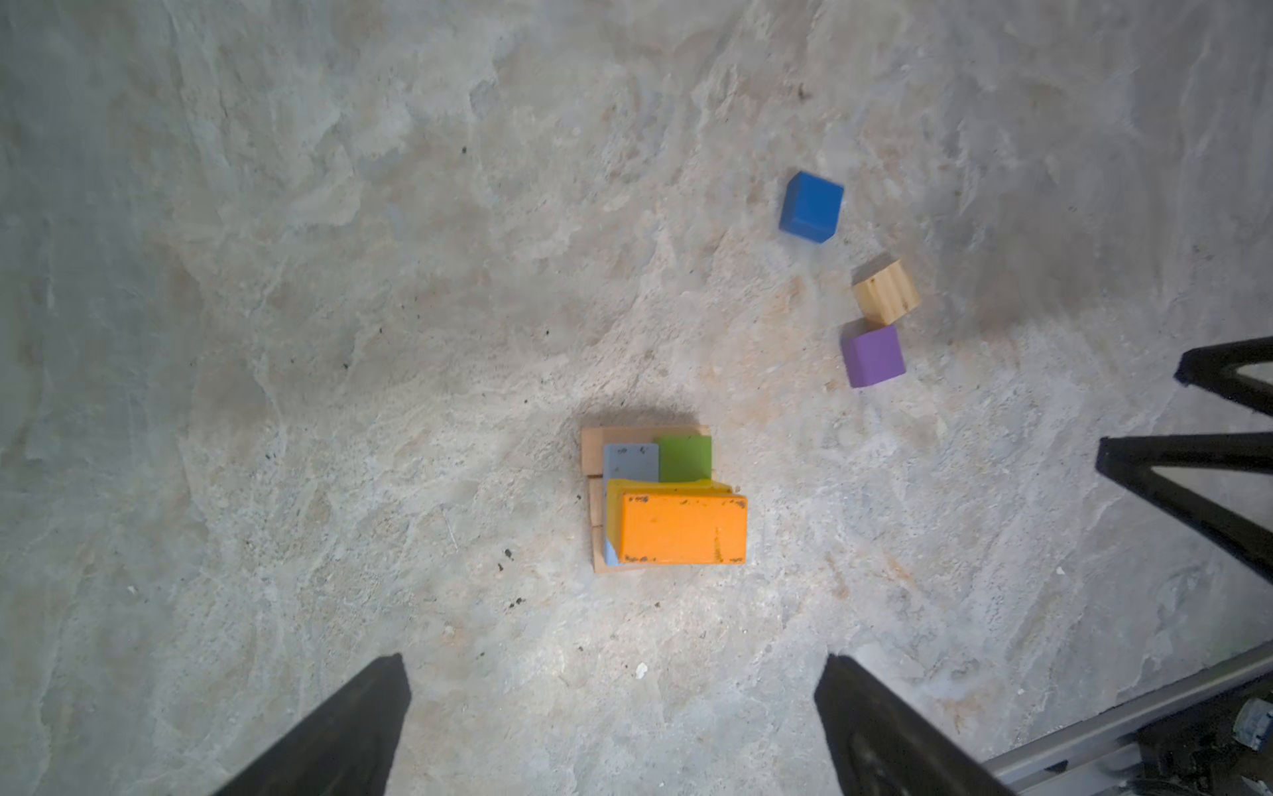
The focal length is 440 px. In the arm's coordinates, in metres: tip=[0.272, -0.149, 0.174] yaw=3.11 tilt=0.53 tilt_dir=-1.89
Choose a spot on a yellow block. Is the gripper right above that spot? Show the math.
Yellow block: at (696, 487)
Going straight down, the gripper lands at: (561, 529)
Error right in the picture ≈ 0.060 m
Error up in the picture ≈ 0.027 m
Picture right, in the arm's axes = (cos(yaw), sin(yaw)) = (cos(3.11), sin(3.11)) = (-1.000, 0.032)
Picture up, in the arm's axes = (-sin(yaw), cos(yaw)) = (-0.032, -1.000)
Move = error right × picture right + error up × picture up = 0.060 × (-1.000, 0.032) + 0.027 × (-0.032, -1.000) = (-0.061, -0.025) m
New position = tip + move = (0.272, -0.149) + (-0.061, -0.025) = (0.211, -0.174) m
Length of the move = √((-0.061)² + (-0.025)²) = 0.066 m
Lined up (within 0.02 m)? 0.066 ≥ 0.02, so no
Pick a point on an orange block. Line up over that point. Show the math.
Orange block: at (678, 529)
Going straight down, the gripper lands at: (561, 529)
Error right in the picture ≈ 0.047 m
Error up in the picture ≈ 0.012 m
Picture right, in the arm's axes = (cos(yaw), sin(yaw)) = (cos(3.11), sin(3.11)) = (-1.000, 0.032)
Picture up, in the arm's axes = (-sin(yaw), cos(yaw)) = (-0.032, -1.000)
Move = error right × picture right + error up × picture up = 0.047 × (-1.000, 0.032) + 0.012 × (-0.032, -1.000) = (-0.047, -0.010) m
New position = tip + move = (0.272, -0.149) + (-0.047, -0.010) = (0.225, -0.159) m
Length of the move = √((-0.047)² + (-0.010)²) = 0.048 m
Lined up to begin with (within 0.02 m)? 0.048 ≥ 0.02, so no
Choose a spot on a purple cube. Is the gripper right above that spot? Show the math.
Purple cube: at (872, 352)
Going straight down, the gripper lands at: (561, 529)
Error right in the picture ≈ 0.192 m
Error up in the picture ≈ 0.099 m
Picture right, in the arm's axes = (cos(yaw), sin(yaw)) = (cos(3.11), sin(3.11)) = (-1.000, 0.032)
Picture up, in the arm's axes = (-sin(yaw), cos(yaw)) = (-0.032, -1.000)
Move = error right × picture right + error up × picture up = 0.192 × (-1.000, 0.032) + 0.099 × (-0.032, -1.000) = (-0.195, -0.093) m
New position = tip + move = (0.272, -0.149) + (-0.195, -0.093) = (0.077, -0.242) m
Length of the move = √((-0.195)² + (-0.093)²) = 0.216 m
Lined up (within 0.02 m)? 0.216 ≥ 0.02, so no
